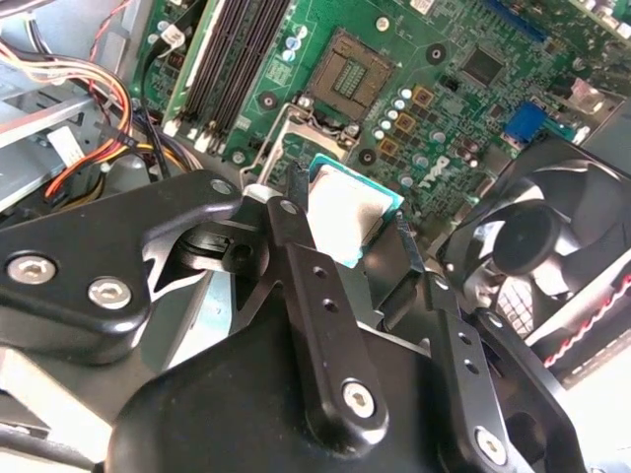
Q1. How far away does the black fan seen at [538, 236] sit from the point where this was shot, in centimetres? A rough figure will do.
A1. Its depth is about 17 cm.

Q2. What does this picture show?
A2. A black robotic gripper holds a square chip with a silvery top over a green circuit board inside an open computer, with a fan on the right and bundled wires on the left.

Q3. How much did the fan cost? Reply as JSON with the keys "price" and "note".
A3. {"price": null, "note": "The price can't be told from the photo."}

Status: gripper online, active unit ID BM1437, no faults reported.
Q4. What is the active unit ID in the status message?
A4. BM1437

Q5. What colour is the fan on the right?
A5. Black

